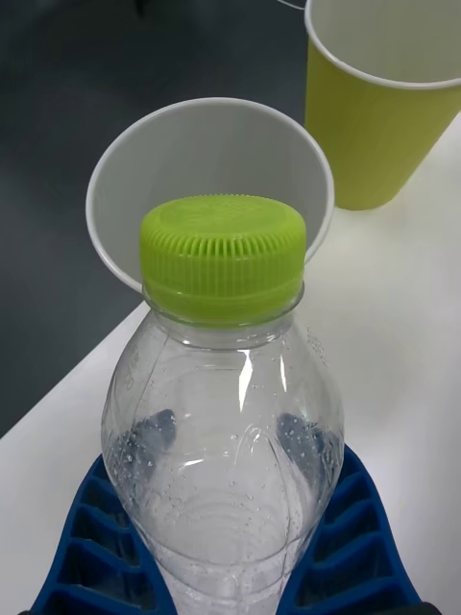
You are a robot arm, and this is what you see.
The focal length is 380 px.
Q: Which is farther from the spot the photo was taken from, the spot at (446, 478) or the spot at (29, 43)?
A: The spot at (29, 43)
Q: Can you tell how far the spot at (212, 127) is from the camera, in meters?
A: 0.374 meters
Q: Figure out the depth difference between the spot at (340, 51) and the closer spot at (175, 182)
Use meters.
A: 0.065 meters
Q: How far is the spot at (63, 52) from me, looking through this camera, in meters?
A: 1.816 meters
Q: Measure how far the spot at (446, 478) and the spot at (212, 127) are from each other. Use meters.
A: 0.467 meters
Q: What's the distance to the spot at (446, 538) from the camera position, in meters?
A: 0.413 meters
